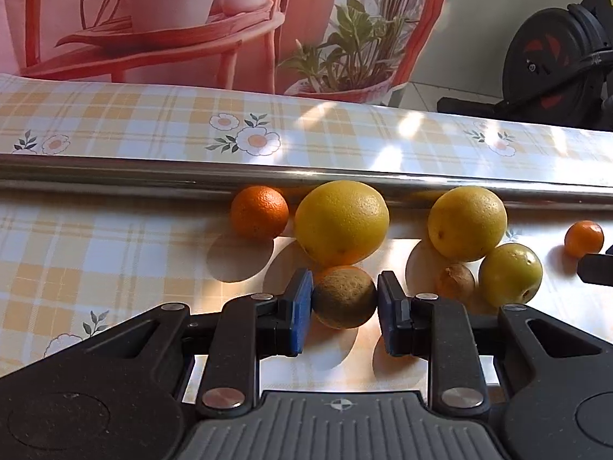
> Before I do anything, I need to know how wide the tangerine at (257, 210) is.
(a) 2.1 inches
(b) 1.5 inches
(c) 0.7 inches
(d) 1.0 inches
(b) 1.5 inches
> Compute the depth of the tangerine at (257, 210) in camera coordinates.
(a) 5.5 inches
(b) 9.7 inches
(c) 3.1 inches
(b) 9.7 inches
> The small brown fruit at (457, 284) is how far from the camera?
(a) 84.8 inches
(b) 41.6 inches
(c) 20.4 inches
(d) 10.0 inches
(d) 10.0 inches
